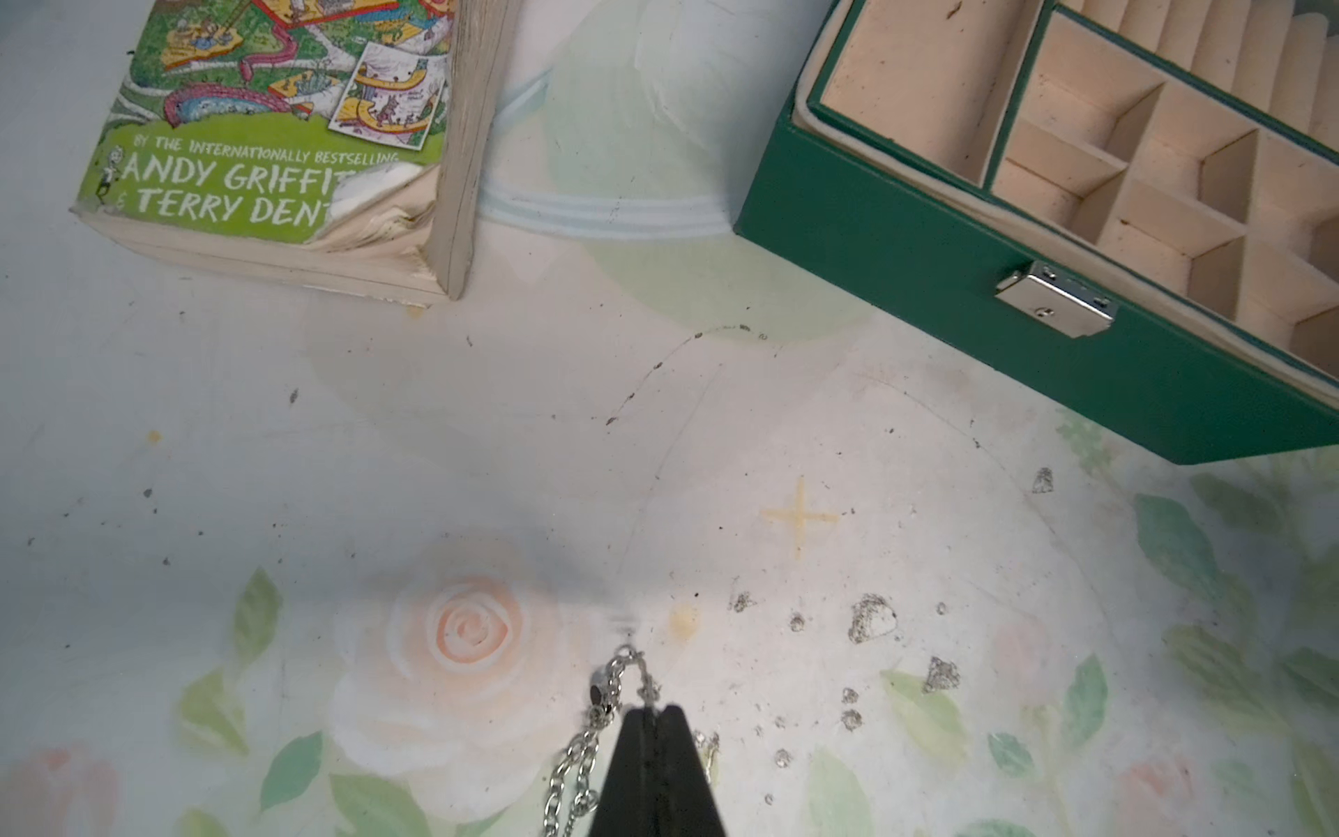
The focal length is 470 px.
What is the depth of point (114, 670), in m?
0.168
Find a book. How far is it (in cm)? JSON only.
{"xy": [295, 134], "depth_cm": 16.8}
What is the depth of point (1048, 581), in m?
0.204
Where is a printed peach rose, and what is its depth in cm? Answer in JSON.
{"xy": [457, 702], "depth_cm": 17.6}
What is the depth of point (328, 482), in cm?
18.3
